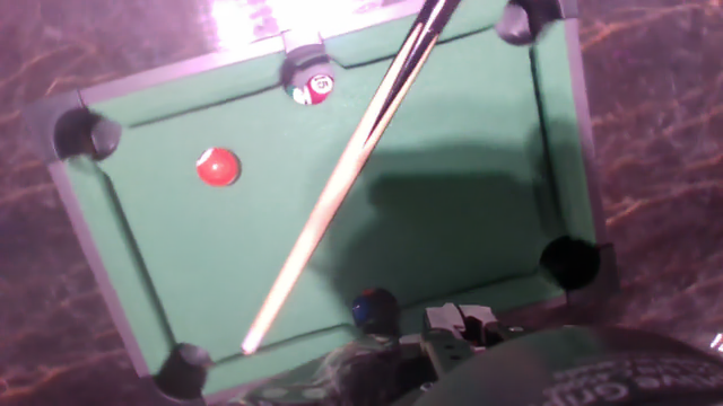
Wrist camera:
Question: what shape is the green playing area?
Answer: rectangular

Question: From where this photo was taken, how far away is the striped ball at pixel 311,87?
Answer: 36.3 cm.

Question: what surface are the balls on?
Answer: They're on the green playing surface of a pool table.

Question: Could you tell me how far apart the striped ball at pixel 311,87 and the spot at pixel 44,143 really are?
Answer: 17.3 cm.

Question: Depth estimate for the spot at pixel 496,298, please.
Answer: 36.8 cm.

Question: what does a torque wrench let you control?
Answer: how tightly a fastener is turned

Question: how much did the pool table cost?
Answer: can't tell from a photo

